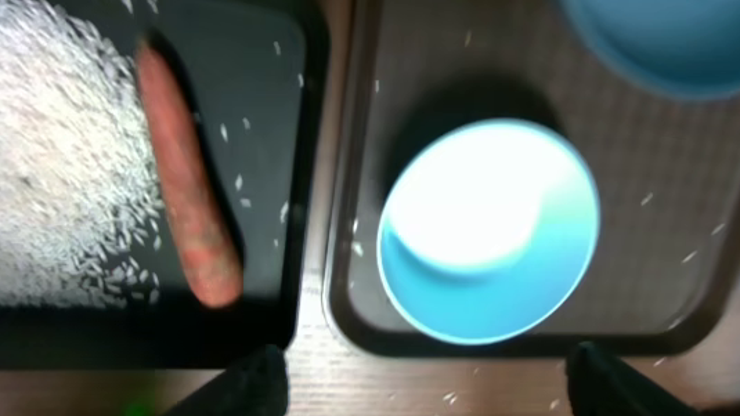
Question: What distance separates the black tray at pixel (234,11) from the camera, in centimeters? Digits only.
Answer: 21.4

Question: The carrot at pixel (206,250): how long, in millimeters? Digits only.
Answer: 128

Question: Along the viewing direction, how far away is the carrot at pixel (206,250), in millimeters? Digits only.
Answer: 219

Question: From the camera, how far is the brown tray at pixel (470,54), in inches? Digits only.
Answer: 9.7

